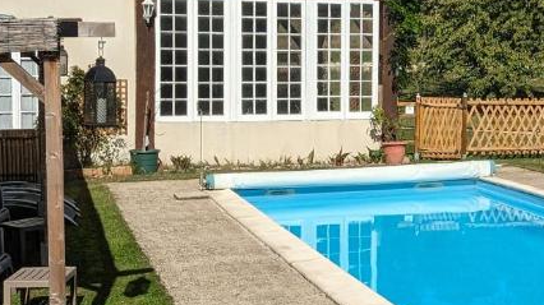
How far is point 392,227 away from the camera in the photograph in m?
13.3

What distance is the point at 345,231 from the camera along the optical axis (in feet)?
43.1

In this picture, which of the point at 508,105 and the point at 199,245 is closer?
the point at 199,245

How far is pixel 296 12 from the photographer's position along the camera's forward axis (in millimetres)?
16812

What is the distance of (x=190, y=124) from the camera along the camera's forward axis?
16466 millimetres

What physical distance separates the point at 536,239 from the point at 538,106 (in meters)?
6.95

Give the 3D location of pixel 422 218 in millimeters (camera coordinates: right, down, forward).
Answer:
(2414, 1079, 13887)

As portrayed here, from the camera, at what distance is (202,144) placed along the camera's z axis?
16.6m

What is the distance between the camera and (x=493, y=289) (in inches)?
391

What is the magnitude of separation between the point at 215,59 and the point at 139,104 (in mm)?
1580

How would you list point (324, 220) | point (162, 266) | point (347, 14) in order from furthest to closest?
point (347, 14) → point (324, 220) → point (162, 266)

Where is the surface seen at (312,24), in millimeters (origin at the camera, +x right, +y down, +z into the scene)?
(776, -2478, 16783)

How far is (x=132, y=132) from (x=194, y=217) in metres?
4.65

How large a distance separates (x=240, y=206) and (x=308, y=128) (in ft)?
15.3

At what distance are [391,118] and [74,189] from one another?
6.29 m

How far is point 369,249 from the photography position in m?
12.0

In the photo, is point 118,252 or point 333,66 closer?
point 118,252

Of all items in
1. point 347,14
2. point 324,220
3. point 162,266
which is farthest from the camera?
point 347,14

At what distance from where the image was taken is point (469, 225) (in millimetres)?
13296

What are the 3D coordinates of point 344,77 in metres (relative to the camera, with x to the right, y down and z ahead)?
(1.43, -1.49, 17.15)

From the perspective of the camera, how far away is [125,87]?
16090 mm

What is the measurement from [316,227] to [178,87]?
4.54 metres
